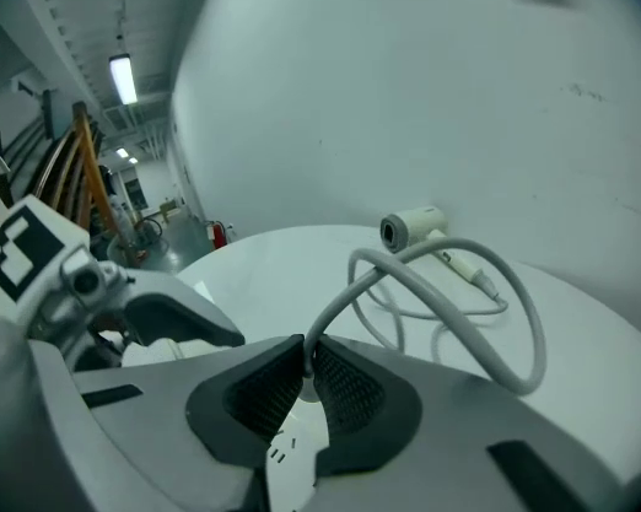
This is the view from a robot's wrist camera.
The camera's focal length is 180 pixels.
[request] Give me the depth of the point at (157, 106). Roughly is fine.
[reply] 1883 millimetres
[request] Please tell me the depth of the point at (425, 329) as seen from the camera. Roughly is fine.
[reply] 210 millimetres
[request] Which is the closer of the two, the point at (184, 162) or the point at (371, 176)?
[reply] the point at (371, 176)
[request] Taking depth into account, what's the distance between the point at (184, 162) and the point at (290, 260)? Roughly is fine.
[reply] 2928 millimetres
